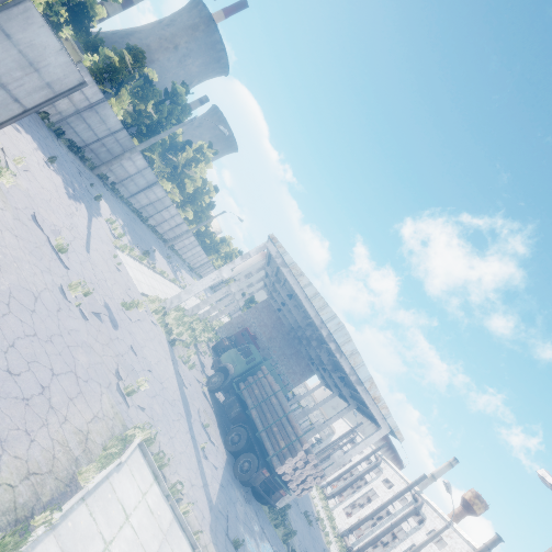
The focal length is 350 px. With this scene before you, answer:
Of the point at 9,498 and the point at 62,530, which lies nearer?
the point at 9,498

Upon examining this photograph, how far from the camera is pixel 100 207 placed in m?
21.5

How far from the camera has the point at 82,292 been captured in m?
10.7

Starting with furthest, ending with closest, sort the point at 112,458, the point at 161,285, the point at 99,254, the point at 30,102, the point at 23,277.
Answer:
the point at 161,285, the point at 99,254, the point at 30,102, the point at 23,277, the point at 112,458

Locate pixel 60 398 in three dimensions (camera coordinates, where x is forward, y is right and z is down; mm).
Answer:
(7303, -4537, 2586)

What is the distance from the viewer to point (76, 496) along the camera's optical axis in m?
5.96

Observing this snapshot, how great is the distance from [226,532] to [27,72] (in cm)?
1490

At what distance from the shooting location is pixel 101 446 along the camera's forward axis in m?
7.72

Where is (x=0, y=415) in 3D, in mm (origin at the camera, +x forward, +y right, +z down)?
(5601, -4470, 2257)

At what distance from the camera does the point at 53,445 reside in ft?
20.8

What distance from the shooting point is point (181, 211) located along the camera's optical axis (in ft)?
163

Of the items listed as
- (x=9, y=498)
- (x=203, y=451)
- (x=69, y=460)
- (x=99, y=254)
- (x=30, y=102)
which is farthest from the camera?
(x=99, y=254)

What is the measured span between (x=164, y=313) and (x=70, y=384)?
1284cm

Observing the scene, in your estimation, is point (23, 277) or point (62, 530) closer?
point (62, 530)

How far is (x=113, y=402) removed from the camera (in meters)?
9.34

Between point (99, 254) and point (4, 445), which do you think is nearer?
point (4, 445)

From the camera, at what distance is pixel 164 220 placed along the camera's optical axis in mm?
42112

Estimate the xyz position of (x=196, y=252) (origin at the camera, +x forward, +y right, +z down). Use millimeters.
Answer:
(60897, -13837, -4031)

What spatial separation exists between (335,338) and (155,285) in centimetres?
1251

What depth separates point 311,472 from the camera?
54.1ft

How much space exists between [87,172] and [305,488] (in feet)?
76.8

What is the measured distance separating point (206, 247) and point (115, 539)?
6355 centimetres

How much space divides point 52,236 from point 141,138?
75.2 ft
